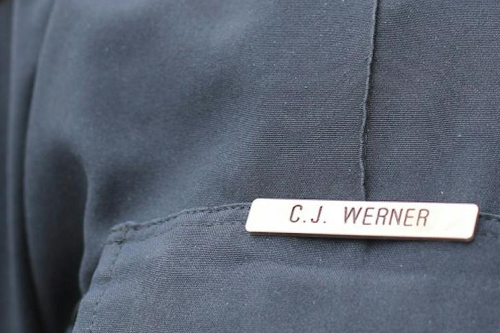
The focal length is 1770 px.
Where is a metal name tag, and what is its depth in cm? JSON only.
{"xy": [362, 218], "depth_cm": 45.2}
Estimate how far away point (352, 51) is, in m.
0.474
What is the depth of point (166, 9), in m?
0.510
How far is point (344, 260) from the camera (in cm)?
45.1
